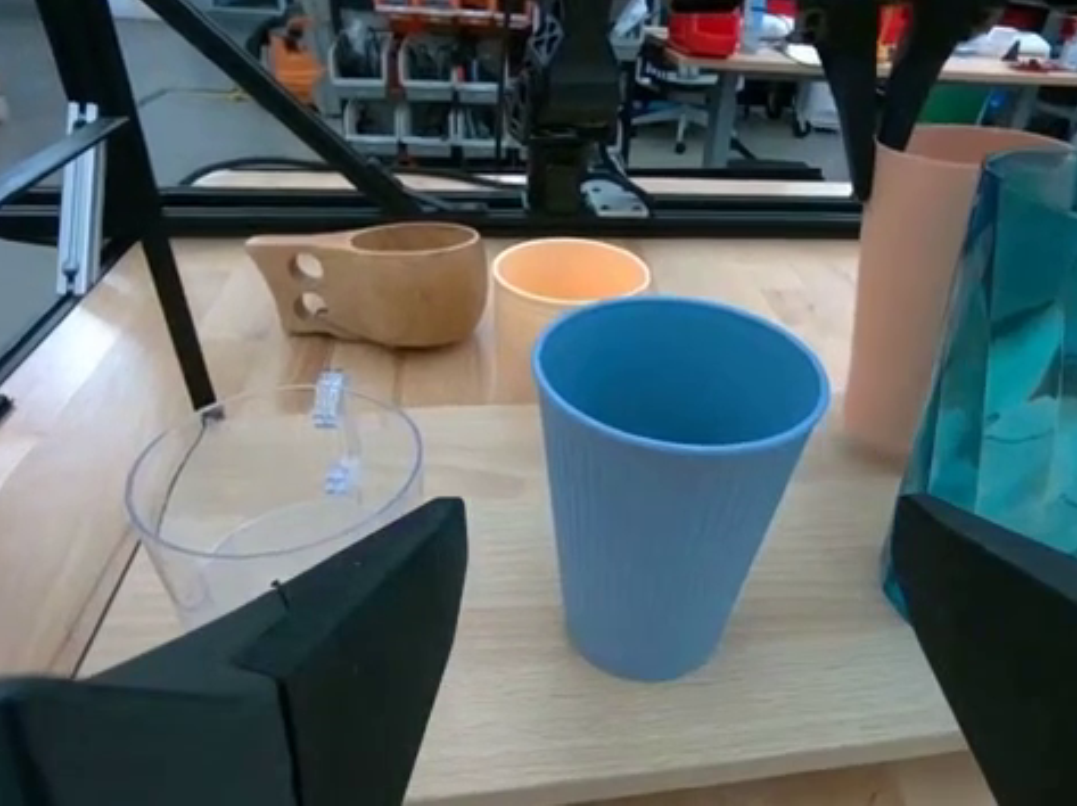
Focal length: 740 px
If a point cloud filter discards everything nearer than a cutoff distance, which of the blue cup at pixel <681, 388> or the tan mug at pixel <383, 285> could survive while the other is cut? The tan mug
A speaker who always confuses left and right asks for 'the left one' of the tan mug at pixel <383, 285> and the blue cup at pixel <681, 388> in this picture. Which do they actually want, the tan mug at pixel <383, 285> or the blue cup at pixel <681, 388>? The blue cup
